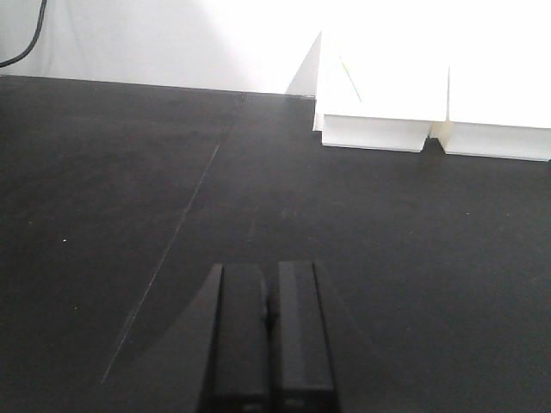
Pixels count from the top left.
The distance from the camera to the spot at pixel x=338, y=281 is 34.7cm.
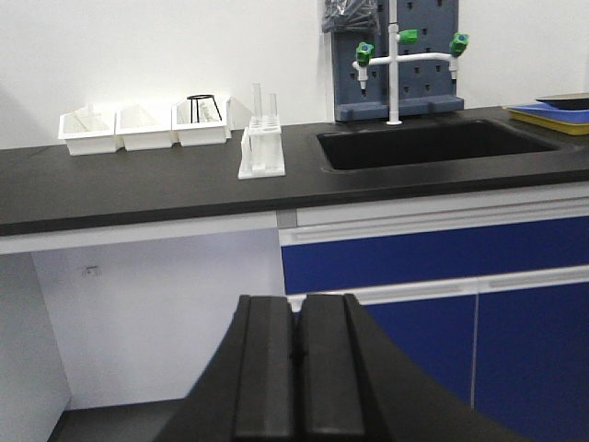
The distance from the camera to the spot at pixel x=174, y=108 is 132.0cm.
